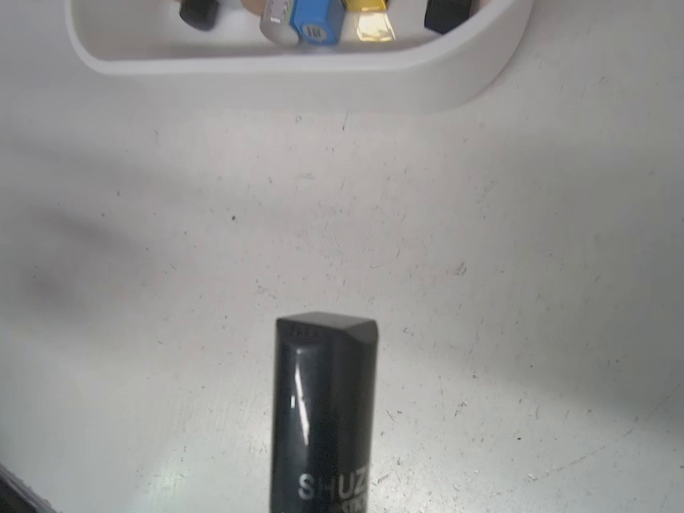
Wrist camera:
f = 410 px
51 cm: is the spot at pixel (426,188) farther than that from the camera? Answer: no
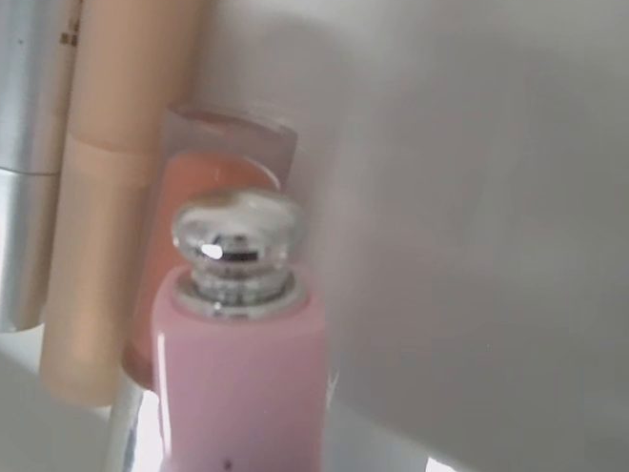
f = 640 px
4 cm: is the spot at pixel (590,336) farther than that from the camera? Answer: yes
